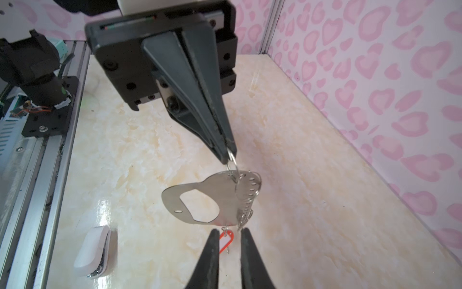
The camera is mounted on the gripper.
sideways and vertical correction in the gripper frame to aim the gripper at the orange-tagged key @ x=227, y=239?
0.003 meters to the left, 0.184 meters down

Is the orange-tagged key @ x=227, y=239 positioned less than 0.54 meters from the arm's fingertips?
Yes

